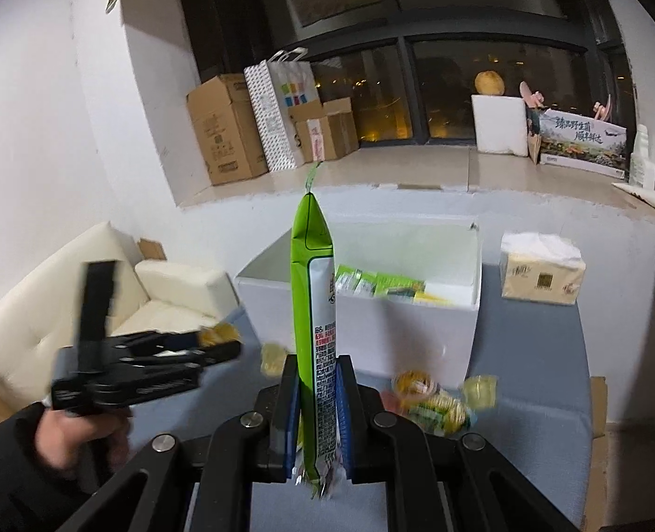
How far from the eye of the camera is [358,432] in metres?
0.068

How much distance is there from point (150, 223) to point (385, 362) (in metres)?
1.154

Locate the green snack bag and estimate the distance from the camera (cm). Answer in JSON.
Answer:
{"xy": [314, 294], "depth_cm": 9.4}

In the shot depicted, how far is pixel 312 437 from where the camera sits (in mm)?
101

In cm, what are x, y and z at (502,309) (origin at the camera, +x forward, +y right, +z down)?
(36.7, 26.0, 5.9)

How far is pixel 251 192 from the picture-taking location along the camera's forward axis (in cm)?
75.9

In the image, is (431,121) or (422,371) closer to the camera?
(422,371)

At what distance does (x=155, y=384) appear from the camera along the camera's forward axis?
6.34 inches

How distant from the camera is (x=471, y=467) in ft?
0.163

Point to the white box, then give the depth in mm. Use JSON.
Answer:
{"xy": [368, 327], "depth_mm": 287}

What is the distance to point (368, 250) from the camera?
47.5 centimetres

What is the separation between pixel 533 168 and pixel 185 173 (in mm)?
1086

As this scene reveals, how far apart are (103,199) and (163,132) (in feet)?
1.909

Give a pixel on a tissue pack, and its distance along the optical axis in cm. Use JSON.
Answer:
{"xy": [541, 268], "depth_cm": 33.1}

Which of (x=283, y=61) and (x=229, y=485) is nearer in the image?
(x=229, y=485)

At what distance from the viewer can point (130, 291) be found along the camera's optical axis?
111.8cm

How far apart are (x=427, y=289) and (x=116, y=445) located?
454mm

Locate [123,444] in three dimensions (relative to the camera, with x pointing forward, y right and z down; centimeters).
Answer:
(16.6, -17.5, 15.0)

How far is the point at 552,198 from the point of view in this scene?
0.396 m

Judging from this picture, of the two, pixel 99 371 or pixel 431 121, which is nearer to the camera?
pixel 99 371

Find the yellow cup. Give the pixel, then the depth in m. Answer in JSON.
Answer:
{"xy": [218, 334], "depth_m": 0.264}
